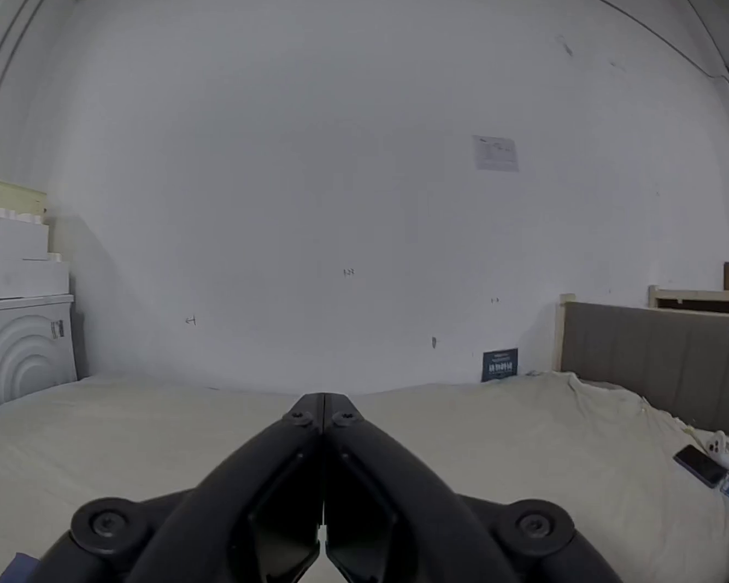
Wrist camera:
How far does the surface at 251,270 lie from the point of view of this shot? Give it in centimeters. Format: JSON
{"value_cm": 114}
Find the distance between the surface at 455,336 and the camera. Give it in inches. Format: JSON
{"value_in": 48}
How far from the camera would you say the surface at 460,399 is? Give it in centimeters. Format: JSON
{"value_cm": 104}
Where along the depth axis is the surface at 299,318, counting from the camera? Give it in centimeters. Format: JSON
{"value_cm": 117}
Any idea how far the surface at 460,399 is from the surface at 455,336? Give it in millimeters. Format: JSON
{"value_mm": 278}
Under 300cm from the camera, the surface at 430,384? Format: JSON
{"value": true}
